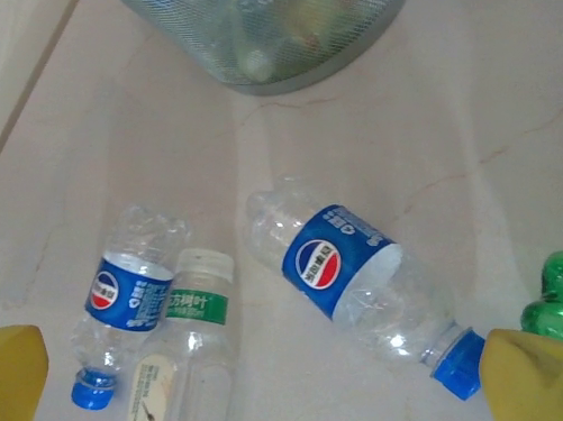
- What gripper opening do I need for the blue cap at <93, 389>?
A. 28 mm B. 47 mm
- A
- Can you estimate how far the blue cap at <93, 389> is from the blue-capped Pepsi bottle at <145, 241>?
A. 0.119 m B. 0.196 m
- A
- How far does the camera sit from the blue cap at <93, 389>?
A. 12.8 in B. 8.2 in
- A
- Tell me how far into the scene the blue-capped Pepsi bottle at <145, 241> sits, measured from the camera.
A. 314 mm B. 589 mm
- A
